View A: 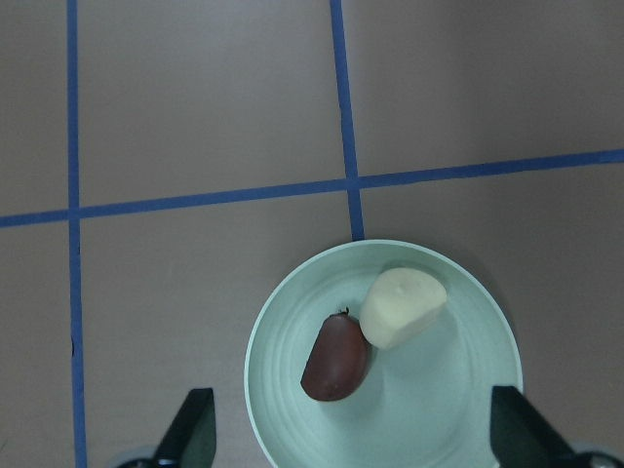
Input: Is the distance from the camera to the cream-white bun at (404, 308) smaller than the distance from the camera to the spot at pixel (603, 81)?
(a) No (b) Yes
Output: b
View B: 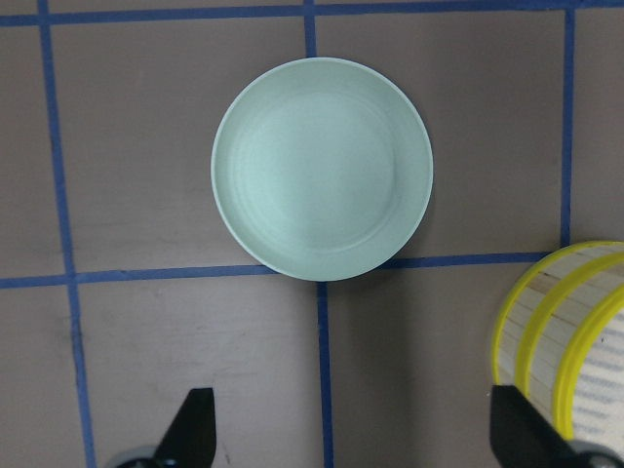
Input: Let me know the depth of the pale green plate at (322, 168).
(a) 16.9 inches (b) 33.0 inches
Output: a
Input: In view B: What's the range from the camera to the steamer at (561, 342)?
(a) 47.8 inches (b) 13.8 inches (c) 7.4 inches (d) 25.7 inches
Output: b
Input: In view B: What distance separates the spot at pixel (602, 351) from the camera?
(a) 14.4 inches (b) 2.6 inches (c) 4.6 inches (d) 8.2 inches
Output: a
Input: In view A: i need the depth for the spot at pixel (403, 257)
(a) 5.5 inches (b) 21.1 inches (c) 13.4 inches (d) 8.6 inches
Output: c
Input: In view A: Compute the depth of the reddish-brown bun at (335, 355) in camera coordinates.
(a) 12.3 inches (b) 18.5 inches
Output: a
